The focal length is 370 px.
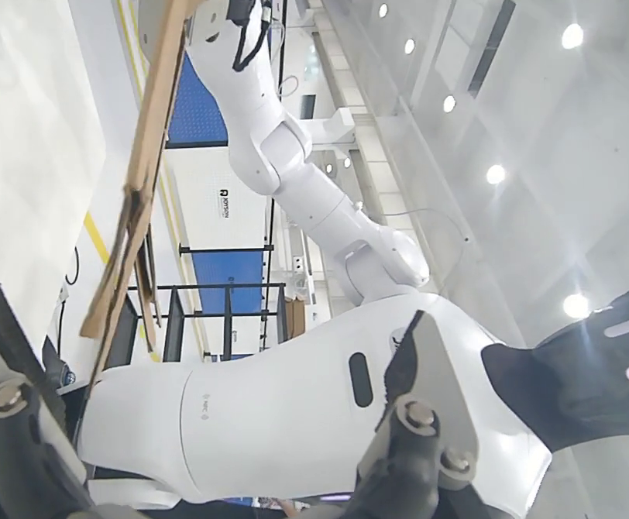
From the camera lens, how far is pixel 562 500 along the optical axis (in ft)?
12.011

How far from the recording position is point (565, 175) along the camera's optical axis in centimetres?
379.1

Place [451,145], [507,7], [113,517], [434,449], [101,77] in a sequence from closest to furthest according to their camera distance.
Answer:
[113,517] → [434,449] → [101,77] → [507,7] → [451,145]

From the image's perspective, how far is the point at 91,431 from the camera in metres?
0.509

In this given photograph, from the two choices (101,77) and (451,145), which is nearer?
(101,77)

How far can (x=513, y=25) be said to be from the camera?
159.59 inches

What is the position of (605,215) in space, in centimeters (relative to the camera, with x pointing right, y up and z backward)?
(233.2, 34.5, -352.9)

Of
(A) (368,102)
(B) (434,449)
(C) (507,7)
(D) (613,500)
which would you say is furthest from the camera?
(A) (368,102)

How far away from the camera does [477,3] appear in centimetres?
435.2

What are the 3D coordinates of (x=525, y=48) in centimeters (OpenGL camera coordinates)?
(191.8, 193.5, -397.1)

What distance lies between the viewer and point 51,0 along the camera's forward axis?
44.2 centimetres

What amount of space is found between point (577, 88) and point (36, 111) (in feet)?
13.871

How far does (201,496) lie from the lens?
503 mm

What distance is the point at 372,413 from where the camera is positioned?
0.438 m

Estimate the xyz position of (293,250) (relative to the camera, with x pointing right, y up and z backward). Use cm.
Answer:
(-25.7, 10.8, -458.9)

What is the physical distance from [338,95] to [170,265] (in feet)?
13.152

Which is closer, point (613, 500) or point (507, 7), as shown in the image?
point (613, 500)

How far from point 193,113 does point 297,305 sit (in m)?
2.055

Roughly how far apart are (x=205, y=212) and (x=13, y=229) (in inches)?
142.00

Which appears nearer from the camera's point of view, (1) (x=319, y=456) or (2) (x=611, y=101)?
(1) (x=319, y=456)

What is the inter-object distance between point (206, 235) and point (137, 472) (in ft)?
12.019

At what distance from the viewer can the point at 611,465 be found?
10.910 ft

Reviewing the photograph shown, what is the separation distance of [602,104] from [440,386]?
4.205 meters
